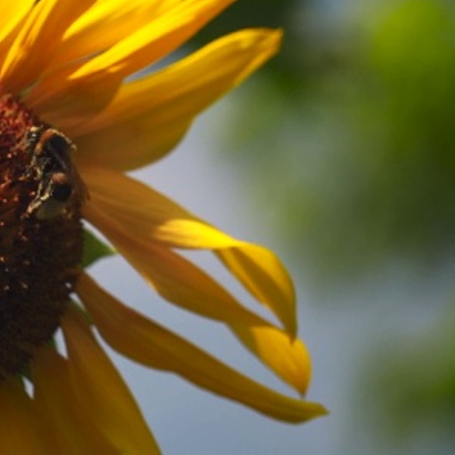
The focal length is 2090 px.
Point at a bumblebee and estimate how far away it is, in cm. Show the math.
Location: (52, 173)
Edge pixels: (43, 126), (58, 215)
Size in pixels = √((58 − 43)² + (215 − 126)²) = 90 px
Real size ≈ 1.6 cm
Depth = focal length × real size / size in pixels = 2090 × 1.6 / 90 = 37.2 cm
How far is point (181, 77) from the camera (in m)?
0.41
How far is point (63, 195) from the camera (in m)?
0.37
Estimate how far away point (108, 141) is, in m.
0.41
